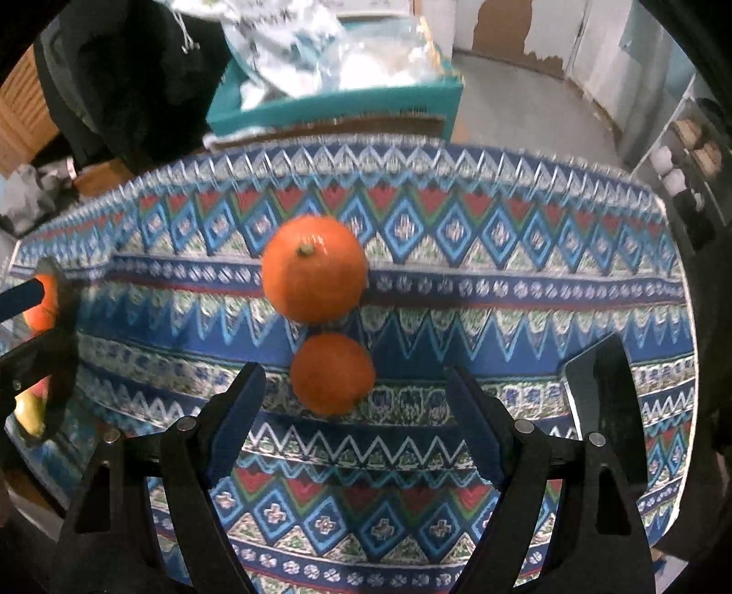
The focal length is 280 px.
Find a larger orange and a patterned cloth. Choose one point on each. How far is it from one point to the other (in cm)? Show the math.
Larger orange: at (314, 261), depth ≈ 14.1 cm
Patterned cloth: at (507, 261), depth ≈ 18.5 cm
Gap in the image plane ≈ 13.3 cm
Depth gap = 18.5 - 14.1 = 4.4 cm
Total distance = √(gap in the image plane² + depth gap²) = √(13.3² + 4.4²) = 14.0 cm
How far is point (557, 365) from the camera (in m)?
0.160
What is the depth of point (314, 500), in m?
0.144
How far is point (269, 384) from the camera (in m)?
0.173
